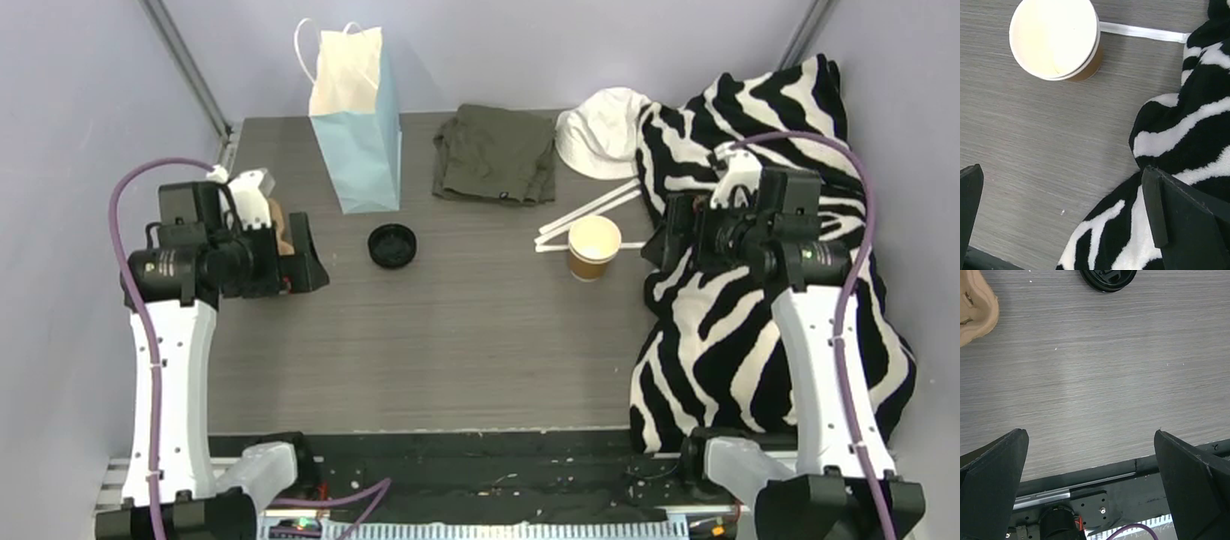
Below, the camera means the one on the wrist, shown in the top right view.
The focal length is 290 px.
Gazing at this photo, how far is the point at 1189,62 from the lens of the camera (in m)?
0.297

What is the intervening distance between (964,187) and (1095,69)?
0.240m

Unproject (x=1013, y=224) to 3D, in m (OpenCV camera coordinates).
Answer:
(-0.114, 0.125, 0.390)

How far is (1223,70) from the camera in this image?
0.724 feet

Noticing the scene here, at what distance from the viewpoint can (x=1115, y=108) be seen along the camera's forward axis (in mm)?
362

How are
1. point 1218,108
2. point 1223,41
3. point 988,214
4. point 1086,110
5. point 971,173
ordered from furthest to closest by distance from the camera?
1. point 988,214
2. point 1086,110
3. point 1223,41
4. point 1218,108
5. point 971,173

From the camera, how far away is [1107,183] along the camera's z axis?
1.195 ft

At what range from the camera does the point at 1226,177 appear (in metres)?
0.203

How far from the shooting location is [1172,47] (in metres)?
0.349

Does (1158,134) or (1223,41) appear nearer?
(1223,41)

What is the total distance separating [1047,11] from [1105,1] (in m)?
0.123

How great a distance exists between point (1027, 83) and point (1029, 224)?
0.194 meters

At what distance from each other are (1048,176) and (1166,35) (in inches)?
9.00

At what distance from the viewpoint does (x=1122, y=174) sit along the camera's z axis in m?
0.361

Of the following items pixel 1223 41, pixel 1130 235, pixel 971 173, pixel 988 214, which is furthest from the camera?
pixel 988 214

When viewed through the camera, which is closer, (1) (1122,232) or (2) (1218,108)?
(2) (1218,108)

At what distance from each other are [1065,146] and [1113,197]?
0.296 ft

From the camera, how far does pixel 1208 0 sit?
0.341 m

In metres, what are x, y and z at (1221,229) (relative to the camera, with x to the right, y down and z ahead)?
(0.034, 0.026, 0.081)

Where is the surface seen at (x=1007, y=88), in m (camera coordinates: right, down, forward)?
(-0.123, -0.064, 0.391)

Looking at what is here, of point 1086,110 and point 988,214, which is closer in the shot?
point 1086,110

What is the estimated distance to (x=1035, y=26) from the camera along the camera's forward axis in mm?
271

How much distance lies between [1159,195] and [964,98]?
14.15 inches
